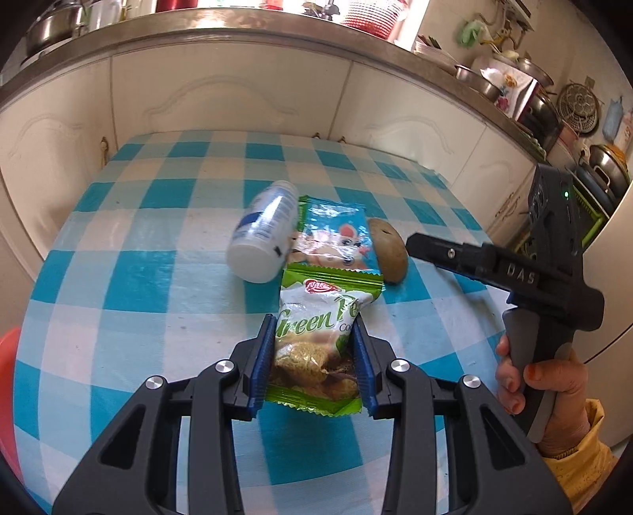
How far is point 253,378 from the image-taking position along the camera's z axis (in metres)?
0.072

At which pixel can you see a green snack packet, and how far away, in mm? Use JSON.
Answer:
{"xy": [321, 341], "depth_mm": 101}

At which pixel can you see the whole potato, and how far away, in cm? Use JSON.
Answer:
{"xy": [390, 254], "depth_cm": 20.2}

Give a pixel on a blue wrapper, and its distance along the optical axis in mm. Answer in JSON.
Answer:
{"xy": [333, 242], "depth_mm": 203}

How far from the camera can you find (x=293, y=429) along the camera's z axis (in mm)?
113

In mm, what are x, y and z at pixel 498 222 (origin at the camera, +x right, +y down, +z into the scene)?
(773, -153, 783)

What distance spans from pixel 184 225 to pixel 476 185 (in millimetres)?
762

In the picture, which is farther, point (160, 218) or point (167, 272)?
point (160, 218)

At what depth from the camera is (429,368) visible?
15.8 centimetres

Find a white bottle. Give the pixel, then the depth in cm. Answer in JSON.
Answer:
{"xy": [263, 238], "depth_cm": 15.1}

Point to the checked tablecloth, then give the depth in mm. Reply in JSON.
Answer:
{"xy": [158, 285], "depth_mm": 150}

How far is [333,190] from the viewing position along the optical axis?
28.9 cm

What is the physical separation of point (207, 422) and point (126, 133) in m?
0.458

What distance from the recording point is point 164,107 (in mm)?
281

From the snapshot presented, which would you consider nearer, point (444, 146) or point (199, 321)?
point (199, 321)

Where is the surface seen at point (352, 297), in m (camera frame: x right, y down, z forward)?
(0.019, 0.018, 0.115)

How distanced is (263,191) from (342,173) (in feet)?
0.576

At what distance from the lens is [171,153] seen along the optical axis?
27.0cm

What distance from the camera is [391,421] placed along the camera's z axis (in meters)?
0.126

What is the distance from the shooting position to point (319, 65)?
298 mm

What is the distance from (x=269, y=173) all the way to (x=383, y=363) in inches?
10.25

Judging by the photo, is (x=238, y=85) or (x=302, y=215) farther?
(x=238, y=85)
